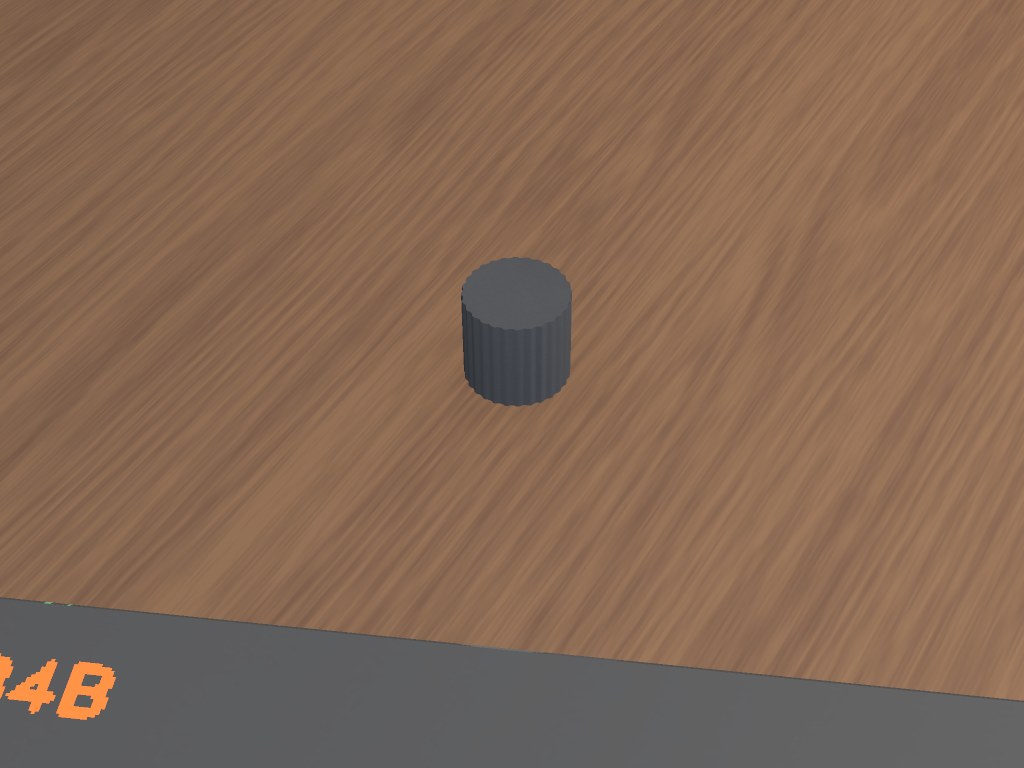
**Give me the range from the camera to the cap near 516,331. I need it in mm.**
408

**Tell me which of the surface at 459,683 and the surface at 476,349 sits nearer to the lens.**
surface at 459,683

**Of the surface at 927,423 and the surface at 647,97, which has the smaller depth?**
surface at 927,423

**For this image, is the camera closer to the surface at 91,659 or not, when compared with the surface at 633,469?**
Yes.

